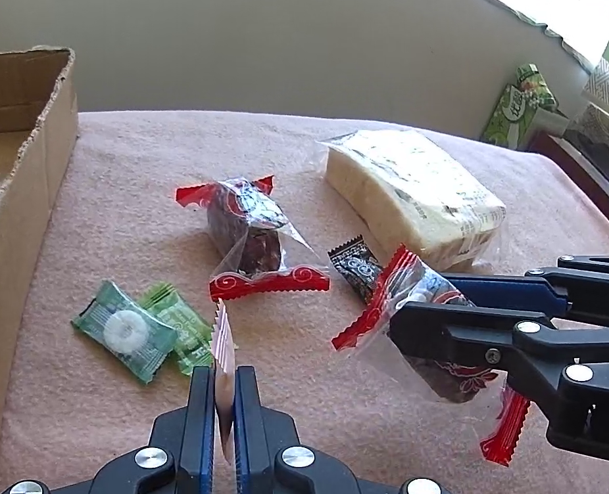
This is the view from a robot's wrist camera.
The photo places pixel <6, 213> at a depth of 10.9 cm.
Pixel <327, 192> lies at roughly 26.1 cm from the camera.
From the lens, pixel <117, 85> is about 58.5 cm away.
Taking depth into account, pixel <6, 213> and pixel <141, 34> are 56.6 cm apart.
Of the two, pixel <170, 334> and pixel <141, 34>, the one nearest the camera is pixel <170, 334>.
